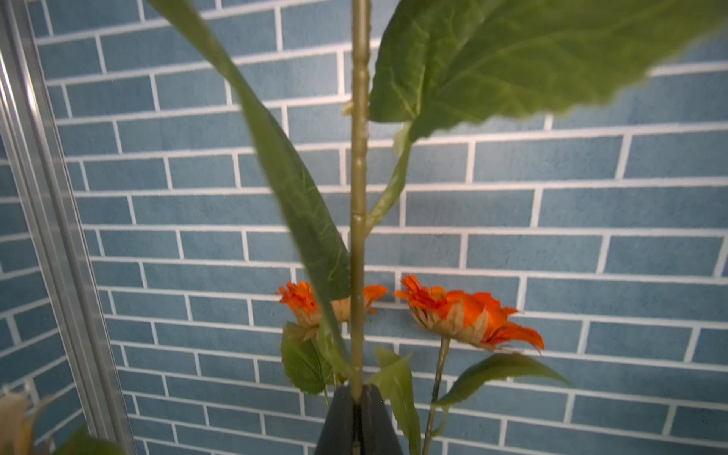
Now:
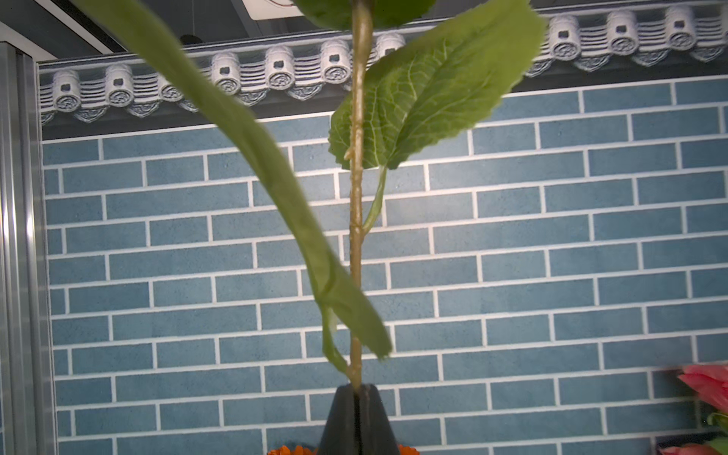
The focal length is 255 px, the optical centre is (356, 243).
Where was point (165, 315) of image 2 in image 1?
[175, 121]
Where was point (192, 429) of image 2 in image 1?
[216, 260]
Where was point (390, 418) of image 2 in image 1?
[453, 269]
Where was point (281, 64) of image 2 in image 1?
out of view
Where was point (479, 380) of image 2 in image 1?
[595, 231]
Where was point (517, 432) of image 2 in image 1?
[637, 308]
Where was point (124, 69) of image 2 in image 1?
out of view
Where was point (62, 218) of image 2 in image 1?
out of view
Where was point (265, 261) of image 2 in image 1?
[294, 39]
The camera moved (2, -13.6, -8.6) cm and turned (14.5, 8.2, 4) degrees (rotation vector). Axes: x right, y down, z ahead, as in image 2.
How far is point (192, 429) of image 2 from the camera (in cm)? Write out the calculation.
Same point in image 1: (216, 260)
Lens distortion: small, but non-square pixels can throw off triangulation
Depth: about 36.0 cm
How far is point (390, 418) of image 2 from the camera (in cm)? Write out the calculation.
Same point in image 1: (453, 269)
Lens distortion: small, but non-square pixels can throw off triangulation
Depth: about 35.1 cm
